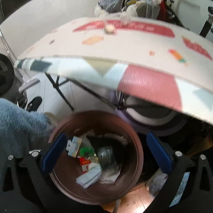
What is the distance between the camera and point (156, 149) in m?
0.085

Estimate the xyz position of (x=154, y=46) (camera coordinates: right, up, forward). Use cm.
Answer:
(9.6, 11.9, 15.7)

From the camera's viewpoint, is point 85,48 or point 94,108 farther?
point 94,108

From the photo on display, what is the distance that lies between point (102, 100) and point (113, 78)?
24.7cm

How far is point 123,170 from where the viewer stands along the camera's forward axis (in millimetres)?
321

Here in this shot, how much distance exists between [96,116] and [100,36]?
22.0cm

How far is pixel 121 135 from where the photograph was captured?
298 millimetres

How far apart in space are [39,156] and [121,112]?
40.3 centimetres

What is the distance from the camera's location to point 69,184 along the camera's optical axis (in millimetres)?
220

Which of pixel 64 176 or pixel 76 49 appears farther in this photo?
pixel 64 176

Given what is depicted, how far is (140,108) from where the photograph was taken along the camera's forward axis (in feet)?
1.312

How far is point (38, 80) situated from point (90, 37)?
1.092 metres

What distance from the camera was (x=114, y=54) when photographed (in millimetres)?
150

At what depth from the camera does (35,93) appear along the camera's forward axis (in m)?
0.893

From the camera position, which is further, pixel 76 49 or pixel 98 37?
pixel 98 37

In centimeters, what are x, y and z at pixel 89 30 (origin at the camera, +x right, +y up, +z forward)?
(-5.9, 25.6, 26.5)

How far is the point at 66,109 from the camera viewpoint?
72.2 centimetres
